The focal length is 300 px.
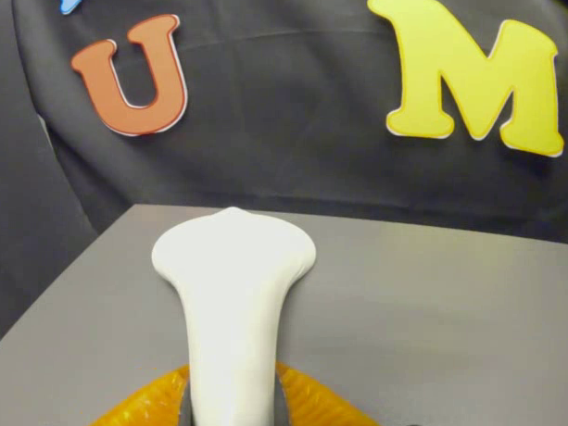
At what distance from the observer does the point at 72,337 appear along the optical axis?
0.142 meters

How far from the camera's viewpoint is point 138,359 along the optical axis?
136 millimetres

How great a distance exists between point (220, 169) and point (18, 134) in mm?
480

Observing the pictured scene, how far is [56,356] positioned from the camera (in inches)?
4.96

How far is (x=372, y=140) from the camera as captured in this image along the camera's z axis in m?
0.487

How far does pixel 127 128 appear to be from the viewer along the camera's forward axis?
20.80 inches

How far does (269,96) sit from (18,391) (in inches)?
21.03

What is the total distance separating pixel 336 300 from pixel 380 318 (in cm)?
3.1

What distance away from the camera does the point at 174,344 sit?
0.149 metres

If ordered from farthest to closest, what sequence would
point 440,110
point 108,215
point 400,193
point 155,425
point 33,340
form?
point 108,215 > point 400,193 > point 440,110 > point 33,340 > point 155,425

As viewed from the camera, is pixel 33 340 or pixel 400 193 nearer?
pixel 33 340

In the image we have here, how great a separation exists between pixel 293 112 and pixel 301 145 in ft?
0.234

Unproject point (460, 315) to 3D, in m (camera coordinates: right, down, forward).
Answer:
(0.122, 0.072, 0.163)

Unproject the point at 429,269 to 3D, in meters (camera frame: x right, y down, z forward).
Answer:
(0.114, 0.045, 0.207)

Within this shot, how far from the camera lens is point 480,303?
17.2cm

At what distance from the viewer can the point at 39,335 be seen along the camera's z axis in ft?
0.451

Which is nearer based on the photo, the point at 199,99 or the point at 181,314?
the point at 181,314

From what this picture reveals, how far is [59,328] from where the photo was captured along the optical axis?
0.147 metres

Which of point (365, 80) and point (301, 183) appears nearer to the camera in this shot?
point (365, 80)

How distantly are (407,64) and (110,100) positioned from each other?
1.790 feet

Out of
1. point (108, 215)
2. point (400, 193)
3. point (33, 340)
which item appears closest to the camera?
point (33, 340)

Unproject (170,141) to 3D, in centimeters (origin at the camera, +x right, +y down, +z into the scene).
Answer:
(-21.7, -16.9, 54.8)

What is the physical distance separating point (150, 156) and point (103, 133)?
0.419 ft
